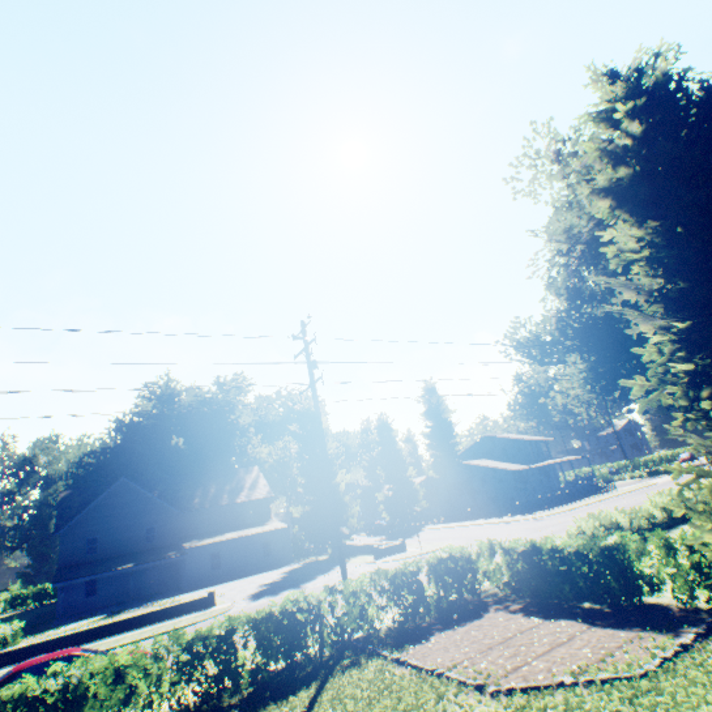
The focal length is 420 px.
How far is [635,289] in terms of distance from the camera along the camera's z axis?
9.14 m

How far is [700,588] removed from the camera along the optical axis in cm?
1043

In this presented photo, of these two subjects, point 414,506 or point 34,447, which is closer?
point 414,506

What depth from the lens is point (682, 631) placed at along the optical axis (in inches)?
385

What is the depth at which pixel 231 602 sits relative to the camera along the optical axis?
25.3m

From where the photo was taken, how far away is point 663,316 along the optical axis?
9166mm

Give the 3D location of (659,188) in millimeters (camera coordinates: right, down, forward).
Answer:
(6005, -3321, 8317)

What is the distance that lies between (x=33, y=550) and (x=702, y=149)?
9701 cm

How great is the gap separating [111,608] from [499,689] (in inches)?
1521

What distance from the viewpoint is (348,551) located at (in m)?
40.1

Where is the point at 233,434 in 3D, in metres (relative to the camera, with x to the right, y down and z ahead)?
(-18.01, 11.43, 60.95)

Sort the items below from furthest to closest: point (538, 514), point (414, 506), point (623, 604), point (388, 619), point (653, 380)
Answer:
point (414, 506)
point (538, 514)
point (388, 619)
point (623, 604)
point (653, 380)

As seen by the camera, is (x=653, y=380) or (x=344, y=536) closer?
(x=653, y=380)

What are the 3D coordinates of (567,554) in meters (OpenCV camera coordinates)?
(6.90, 6.50, 13.98)

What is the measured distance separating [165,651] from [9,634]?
18.0m

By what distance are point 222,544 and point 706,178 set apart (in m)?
43.6

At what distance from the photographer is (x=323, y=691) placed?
407 inches

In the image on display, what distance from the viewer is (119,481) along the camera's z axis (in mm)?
42160

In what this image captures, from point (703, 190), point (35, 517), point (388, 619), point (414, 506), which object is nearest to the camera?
point (703, 190)

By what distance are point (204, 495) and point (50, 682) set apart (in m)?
40.0

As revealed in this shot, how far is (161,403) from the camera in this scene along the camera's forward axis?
63.2 m

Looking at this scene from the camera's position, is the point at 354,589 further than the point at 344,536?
No

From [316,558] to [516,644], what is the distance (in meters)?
34.1
